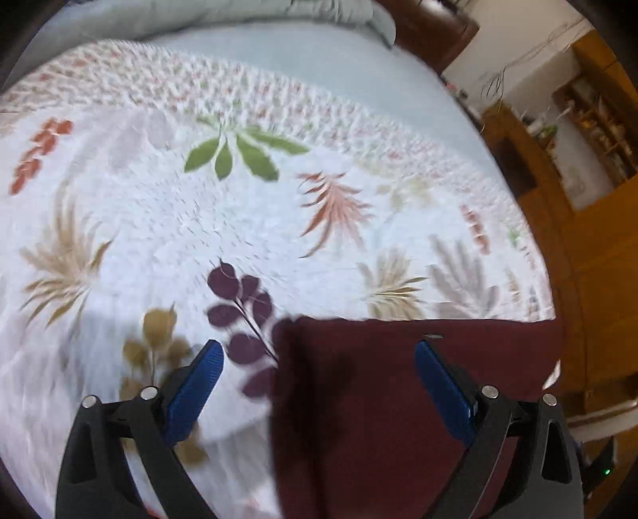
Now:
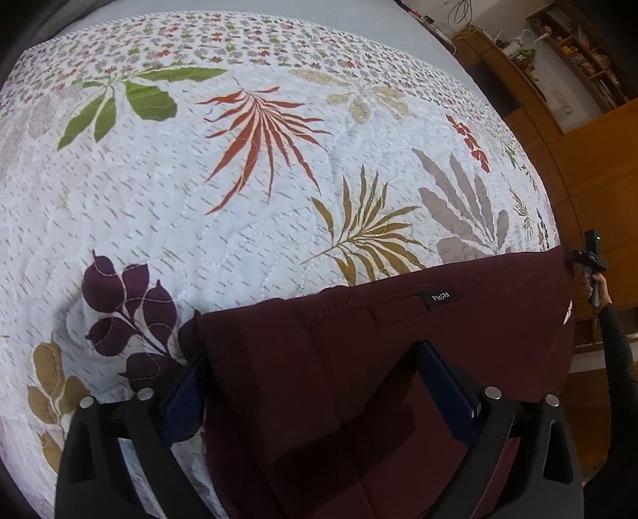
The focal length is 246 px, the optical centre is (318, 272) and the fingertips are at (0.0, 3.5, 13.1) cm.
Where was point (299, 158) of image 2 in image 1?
[356, 233]
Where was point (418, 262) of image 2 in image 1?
[422, 315]
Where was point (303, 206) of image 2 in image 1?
[355, 267]
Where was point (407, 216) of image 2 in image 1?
[419, 283]
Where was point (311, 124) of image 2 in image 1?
[365, 209]
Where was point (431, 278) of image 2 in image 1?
[434, 326]
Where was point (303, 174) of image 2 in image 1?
[358, 245]
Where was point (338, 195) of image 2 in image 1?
[377, 263]
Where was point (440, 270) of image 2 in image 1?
[439, 322]
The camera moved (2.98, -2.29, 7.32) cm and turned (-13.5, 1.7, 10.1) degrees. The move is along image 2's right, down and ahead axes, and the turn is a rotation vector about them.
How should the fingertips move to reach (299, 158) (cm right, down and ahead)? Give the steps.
Same point in image 1: (356, 233)
Lens distortion: small
With the camera's turn undone = (356, 233) rotated by (13.5, -1.7, -10.1) degrees = (338, 165)
Shift in x = 338 − 299 = 39 px
Pixels from centre = 338 − 318 = 20 px
Depth = (focal length × move right − pixels from centre × move ahead) ÷ shift = (246 × 2.98 − 20 × 7.32) ÷ 39 = (733.08 − 146.4) ÷ 39 = 586.68 ÷ 39 = 15.0 cm
Right of the camera ≈ -1.3 cm
Down from the camera ≈ -7.5 cm
From the fingertips = (right, down, depth) − fingertips = (-1.3, -7.5, 15.0) − (0.0, 3.5, 13.1) = (-1.3, -11.0, 1.9) cm
Between the fingers? no
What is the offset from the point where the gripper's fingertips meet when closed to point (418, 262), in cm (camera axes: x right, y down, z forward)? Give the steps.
Same point in image 1: (422, 315)
Lens distortion: too large to triangulate
Depth by eye ≈ 16.0 cm
Right of the camera ≈ 6.9 cm
Down from the camera ≈ -0.7 cm
From the fingertips = (right, down, depth) − fingertips = (6.9, -0.7, 16.0) − (0.0, 3.5, 13.1) = (6.9, -4.2, 2.9) cm
Between the fingers? no
